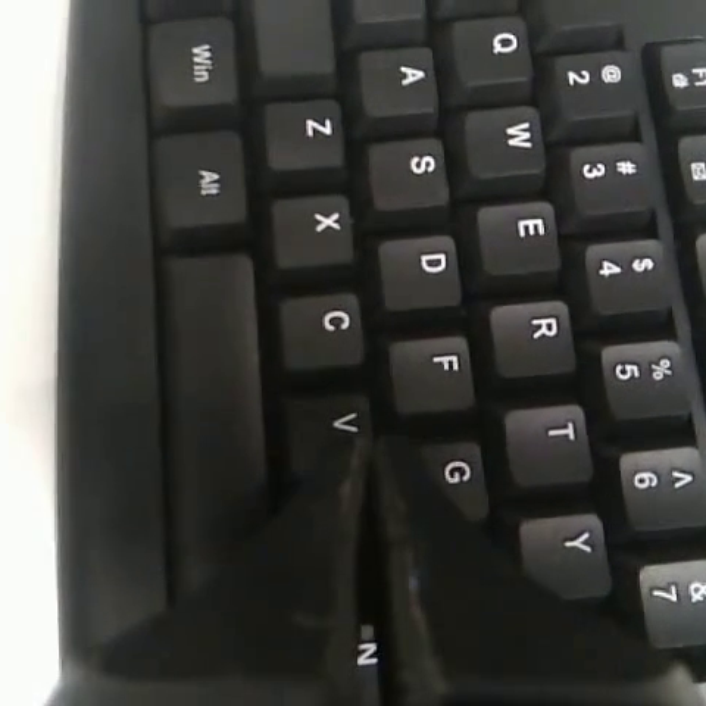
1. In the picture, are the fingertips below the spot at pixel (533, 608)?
no
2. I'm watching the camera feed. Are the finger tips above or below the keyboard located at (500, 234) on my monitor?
below
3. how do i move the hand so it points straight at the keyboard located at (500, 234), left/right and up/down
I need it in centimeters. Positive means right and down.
[2.5, -4.2]
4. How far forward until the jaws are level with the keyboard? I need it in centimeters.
3.0
